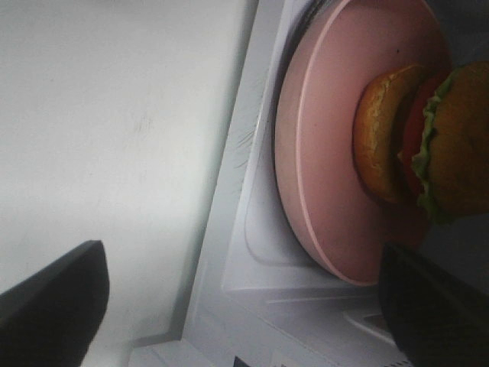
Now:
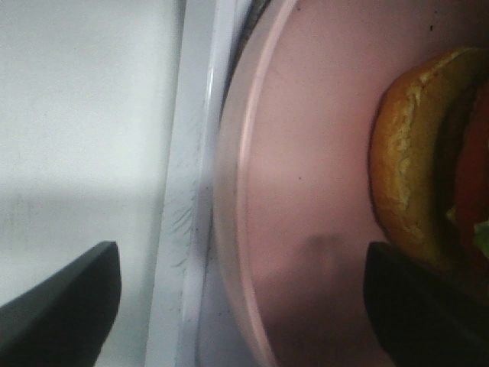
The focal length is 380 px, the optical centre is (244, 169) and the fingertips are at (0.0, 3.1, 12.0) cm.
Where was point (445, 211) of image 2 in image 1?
[397, 153]
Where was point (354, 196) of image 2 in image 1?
[342, 143]
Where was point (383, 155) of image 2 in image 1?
[364, 119]
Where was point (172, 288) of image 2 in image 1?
[233, 180]
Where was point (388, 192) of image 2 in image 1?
[364, 142]
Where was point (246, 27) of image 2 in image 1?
[301, 22]
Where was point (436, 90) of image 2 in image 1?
[397, 85]
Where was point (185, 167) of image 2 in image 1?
[249, 109]
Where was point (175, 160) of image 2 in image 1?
[241, 104]
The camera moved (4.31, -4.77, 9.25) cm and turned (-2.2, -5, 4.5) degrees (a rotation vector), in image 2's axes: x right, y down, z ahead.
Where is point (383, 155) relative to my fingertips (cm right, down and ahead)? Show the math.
In image 1: (364, 119)
Lens distortion: small
Corrected for the turn = (364, 119) rotated by (2.2, 5, -4.5) degrees = (397, 91)
Disparity in y = 91 - 155 = -64 px
Pixels from centre = 91 - 169 = -78 px
Depth = (focal length * move down - pixels from centre * move ahead) / disparity = (380 * (-4.77) - (-78) * 9.25) / (-64) = (-1812.6 - (-721.5)) / (-64) = -1091.1 / (-64) = 17.0 cm
Right of the camera = (x - centre x) * depth / focal length = (383 - 244) * 17.0 / 380 = 6.2 cm
Down from the camera = (y - centre y) * depth / focal length = (155 - 169) * 17.0 / 380 = -0.6 cm
From the fingertips = (right, down, depth) - fingertips = (6.2, -0.6, 17.0) - (0.0, 3.1, 12.0) = (6.2, -3.7, 5.0) cm
If I closed now, would that point be between the fingertips? no
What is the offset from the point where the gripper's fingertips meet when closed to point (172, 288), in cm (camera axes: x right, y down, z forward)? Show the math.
In image 1: (233, 180)
Lens distortion: small
Corrected for the turn = (233, 180) rotated by (2.2, 5, -4.5) degrees = (266, 165)
Disparity in y = 165 - 288 = -123 px
Pixels from centre = 165 - 169 = -4 px
Depth = (focal length * move down - pixels from centre * move ahead) / disparity = (380 * (-4.77) - (-4) * 9.25) / (-123) = (-1812.6 - (-37)) / (-123) = -1775.6 / (-123) = 14.4 cm
Right of the camera = (x - centre x) * depth / focal length = (172 - 244) * 14.4 / 380 = -2.7 cm
Down from the camera = (y - centre y) * depth / focal length = (288 - 169) * 14.4 / 380 = 4.5 cm
From the fingertips = (right, down, depth) - fingertips = (-2.7, 4.5, 14.4) - (0.0, 3.1, 12.0) = (-2.7, 1.4, 2.4) cm
If I closed now, would that point be between the fingertips? no
